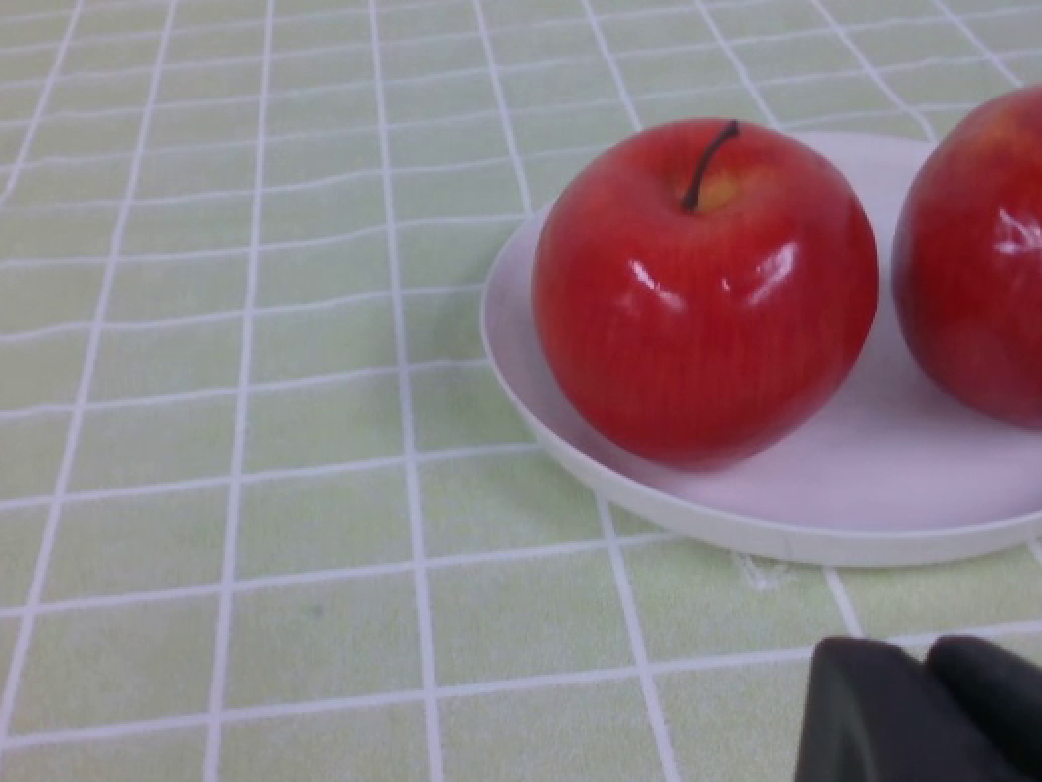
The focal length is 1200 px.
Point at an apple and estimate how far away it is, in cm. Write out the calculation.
Position in the image: (702, 297)
Edges: (555, 377), (855, 197)
Span in the image = sqrt((855 - 555)^2 + (377 - 197)^2) = 350 px
Actual span: about 8.0 cm
Distance from the camera = focal length * actual span / span in the image = 1200 * 8.0 / 350 = 27.4 cm
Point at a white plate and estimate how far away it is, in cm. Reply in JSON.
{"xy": [897, 478], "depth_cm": 30.2}
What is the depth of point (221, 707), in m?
0.272
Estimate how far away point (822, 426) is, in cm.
31.8
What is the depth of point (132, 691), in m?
0.278
